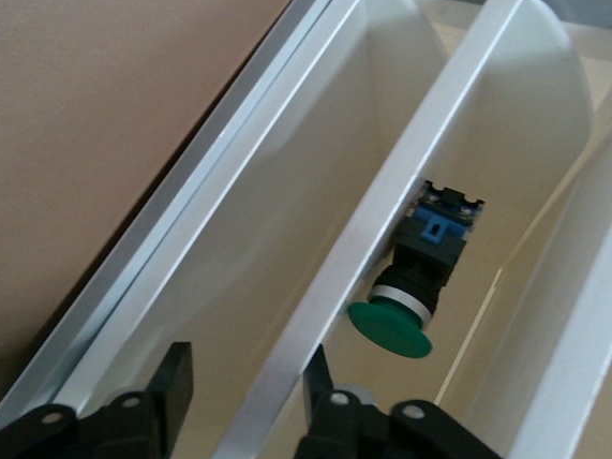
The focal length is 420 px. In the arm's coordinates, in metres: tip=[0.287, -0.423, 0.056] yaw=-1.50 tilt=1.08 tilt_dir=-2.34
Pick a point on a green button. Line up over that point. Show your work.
Green button: pixel (389, 325)
Where the gripper would land: (182, 314)
Offset right in the picture ≈ 0.053 m
Offset up in the picture ≈ -0.005 m
Picture right, in the arm's axes = (cos(yaw), sin(yaw)) = (cos(-1.50), sin(-1.50)) = (0.071, -0.997)
Picture up, in the arm's axes = (-sin(yaw), cos(yaw)) = (0.997, 0.071)
Move = offset right × picture right + offset up × picture up = 0.053 × (0.071, -0.997) + (-0.005) × (0.997, 0.071) = (-0.001, -0.053) m
Goal = tip + move = (0.287, -0.423) + (-0.001, -0.053) = (0.286, -0.476) m
Length of the move = √((-0.001)² + (-0.053)²) = 0.053 m
Lined up to begin with (within 0.02 m)? 0.053 ≥ 0.02, so no
